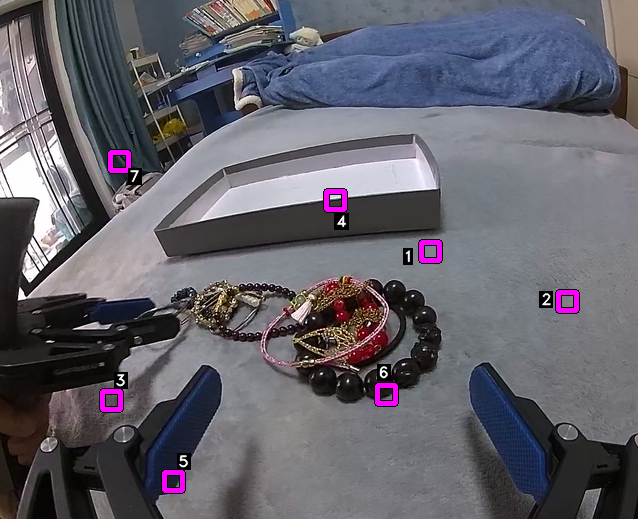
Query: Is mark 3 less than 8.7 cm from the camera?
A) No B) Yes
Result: A
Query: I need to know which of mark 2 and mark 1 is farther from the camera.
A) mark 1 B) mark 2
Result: A
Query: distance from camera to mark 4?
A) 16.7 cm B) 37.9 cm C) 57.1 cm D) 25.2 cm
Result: D
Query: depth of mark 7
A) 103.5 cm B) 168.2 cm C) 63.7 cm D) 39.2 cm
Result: B
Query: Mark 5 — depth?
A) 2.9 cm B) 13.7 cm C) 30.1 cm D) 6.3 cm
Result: D
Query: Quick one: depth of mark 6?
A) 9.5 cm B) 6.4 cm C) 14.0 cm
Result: C
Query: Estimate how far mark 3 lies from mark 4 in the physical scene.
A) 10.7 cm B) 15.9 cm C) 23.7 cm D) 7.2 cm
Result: C
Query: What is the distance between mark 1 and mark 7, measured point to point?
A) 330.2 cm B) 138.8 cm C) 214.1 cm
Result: C
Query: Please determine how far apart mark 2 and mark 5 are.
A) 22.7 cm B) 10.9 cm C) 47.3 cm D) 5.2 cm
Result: A
